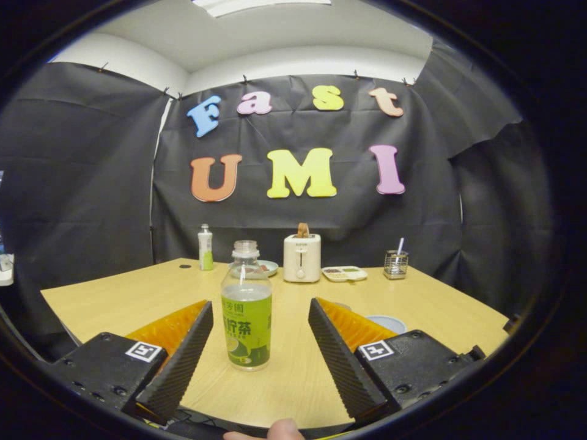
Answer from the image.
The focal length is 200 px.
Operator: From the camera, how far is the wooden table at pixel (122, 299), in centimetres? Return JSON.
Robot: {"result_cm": 29.5}
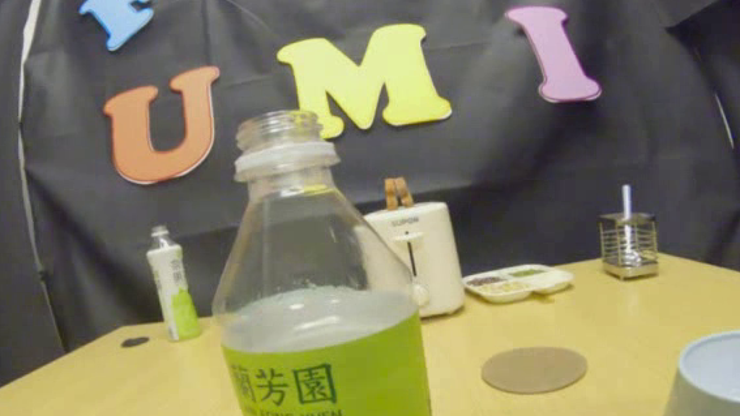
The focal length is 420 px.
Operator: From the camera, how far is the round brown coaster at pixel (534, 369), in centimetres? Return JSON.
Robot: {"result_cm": 32.5}
